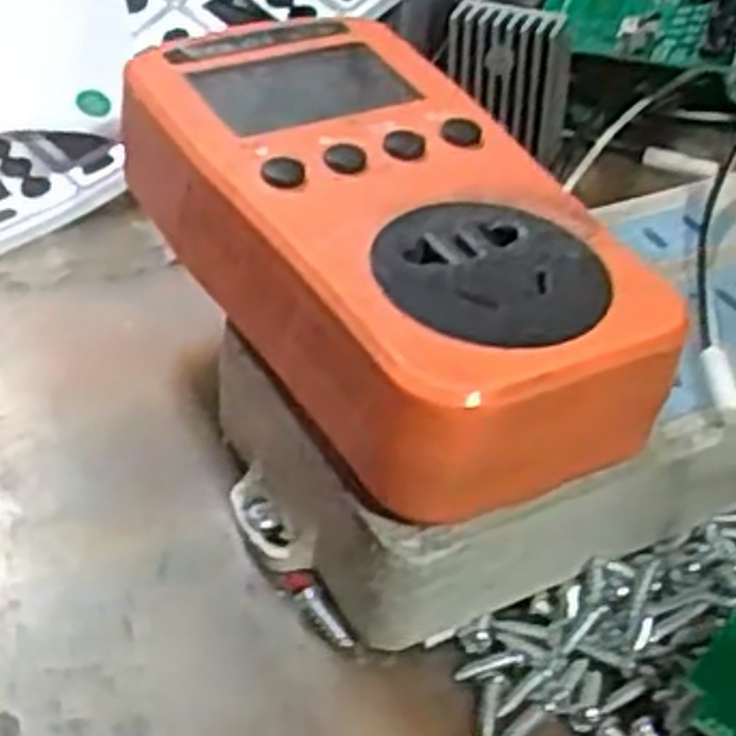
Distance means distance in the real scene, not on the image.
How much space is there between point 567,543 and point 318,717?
0.191ft

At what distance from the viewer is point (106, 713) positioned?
0.711 ft

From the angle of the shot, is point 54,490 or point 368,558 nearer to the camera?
point 368,558

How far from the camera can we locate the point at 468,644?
238 millimetres

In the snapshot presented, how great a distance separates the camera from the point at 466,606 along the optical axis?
23.3cm

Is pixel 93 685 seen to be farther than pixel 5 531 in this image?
No

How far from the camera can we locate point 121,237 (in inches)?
12.41

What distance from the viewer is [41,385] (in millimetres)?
272

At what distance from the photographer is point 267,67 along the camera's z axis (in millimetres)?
262

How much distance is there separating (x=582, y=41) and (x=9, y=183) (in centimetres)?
16.1

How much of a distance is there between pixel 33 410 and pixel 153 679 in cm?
7.3

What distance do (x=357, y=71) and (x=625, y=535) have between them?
0.370 feet

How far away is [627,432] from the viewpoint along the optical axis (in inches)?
8.69

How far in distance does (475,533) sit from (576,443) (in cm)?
2.4

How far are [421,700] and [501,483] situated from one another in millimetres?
50

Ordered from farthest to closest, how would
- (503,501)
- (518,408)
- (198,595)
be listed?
1. (198,595)
2. (503,501)
3. (518,408)

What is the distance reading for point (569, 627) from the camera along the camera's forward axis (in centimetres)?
24.1

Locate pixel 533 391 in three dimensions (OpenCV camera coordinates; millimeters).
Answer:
(26, 4, 195)

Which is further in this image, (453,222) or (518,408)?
(453,222)

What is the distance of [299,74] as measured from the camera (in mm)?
261

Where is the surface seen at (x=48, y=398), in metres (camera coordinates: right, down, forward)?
(-0.072, 0.007, 0.270)

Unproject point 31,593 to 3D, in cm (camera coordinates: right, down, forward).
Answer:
(-6.6, 4.4, 23.3)

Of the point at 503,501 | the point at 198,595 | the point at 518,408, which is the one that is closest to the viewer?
the point at 518,408
